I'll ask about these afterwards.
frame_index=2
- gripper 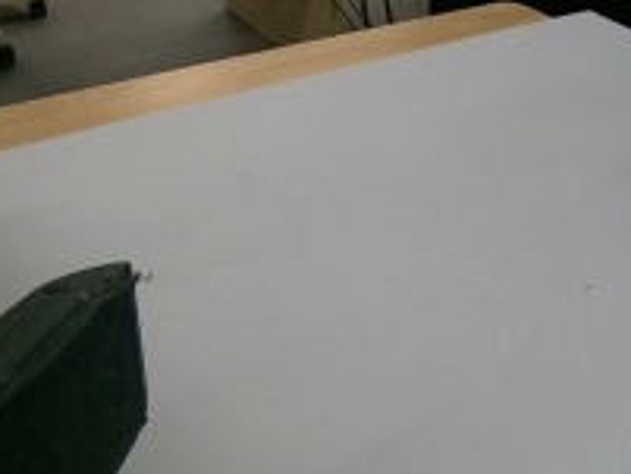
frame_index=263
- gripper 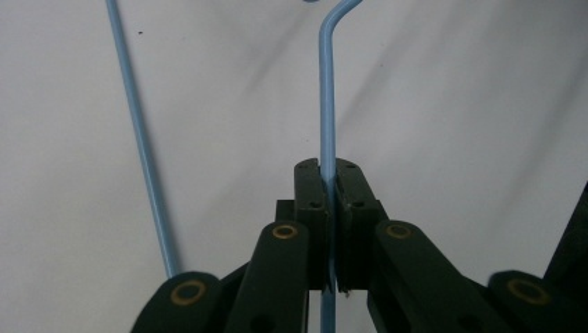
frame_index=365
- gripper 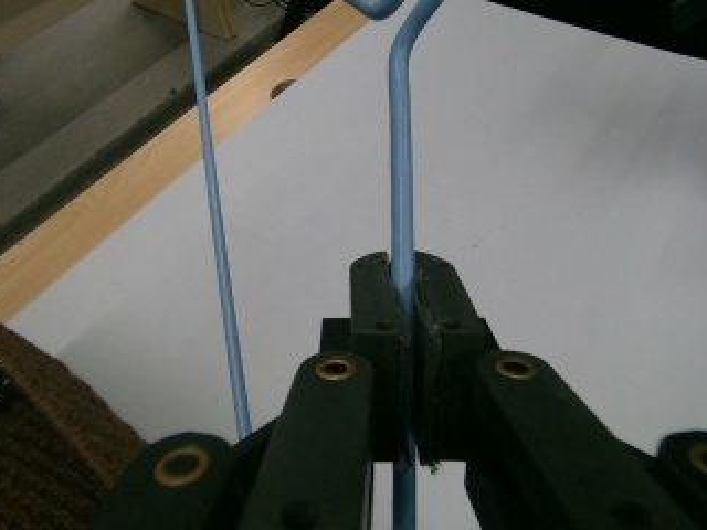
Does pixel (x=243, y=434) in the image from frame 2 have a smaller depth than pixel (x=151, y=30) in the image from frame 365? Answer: yes
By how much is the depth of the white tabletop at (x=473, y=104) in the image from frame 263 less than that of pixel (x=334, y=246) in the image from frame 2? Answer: 9.0 inches
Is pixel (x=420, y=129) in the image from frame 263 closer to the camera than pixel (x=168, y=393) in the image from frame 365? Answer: yes
